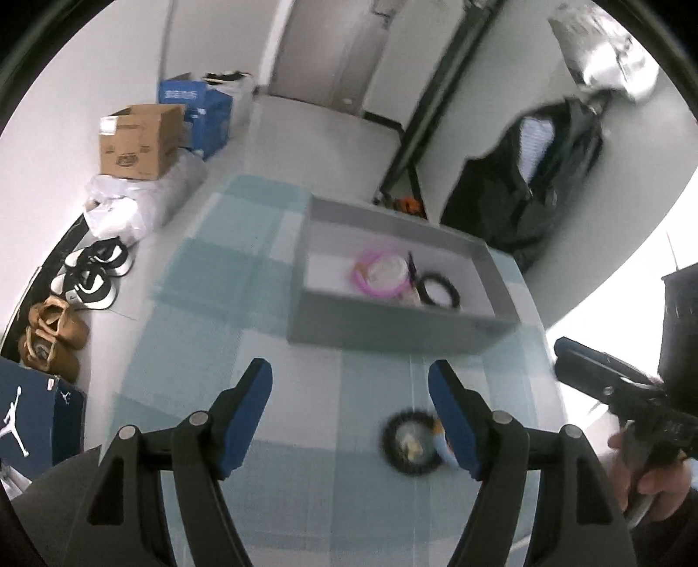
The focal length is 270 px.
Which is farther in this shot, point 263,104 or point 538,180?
point 263,104

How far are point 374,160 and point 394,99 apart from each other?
95.1 centimetres

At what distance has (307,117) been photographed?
5.241 feet

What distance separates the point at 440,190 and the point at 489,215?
70.9cm

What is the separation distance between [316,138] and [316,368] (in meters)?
1.581

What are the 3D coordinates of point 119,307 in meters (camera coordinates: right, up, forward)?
(-0.599, -0.026, 0.514)

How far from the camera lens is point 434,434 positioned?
0.531ft

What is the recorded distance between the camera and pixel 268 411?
15.4 cm

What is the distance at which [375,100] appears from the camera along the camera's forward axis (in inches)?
71.09

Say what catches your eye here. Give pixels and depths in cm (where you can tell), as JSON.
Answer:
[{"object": "grey box", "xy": [393, 325], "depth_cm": 17.4}, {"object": "pink ring", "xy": [380, 275]}, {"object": "black bracelet", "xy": [439, 295]}, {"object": "counter", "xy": [210, 279], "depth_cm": 19.3}]

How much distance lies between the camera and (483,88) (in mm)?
738

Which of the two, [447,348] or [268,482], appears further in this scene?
[447,348]

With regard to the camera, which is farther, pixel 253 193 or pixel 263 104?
pixel 263 104

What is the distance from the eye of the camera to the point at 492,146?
71.3cm

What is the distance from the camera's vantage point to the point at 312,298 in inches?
5.75

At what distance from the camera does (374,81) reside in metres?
1.665

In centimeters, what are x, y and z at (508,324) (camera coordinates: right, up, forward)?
(13.2, -2.2, 19.3)

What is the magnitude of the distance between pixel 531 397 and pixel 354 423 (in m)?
0.203
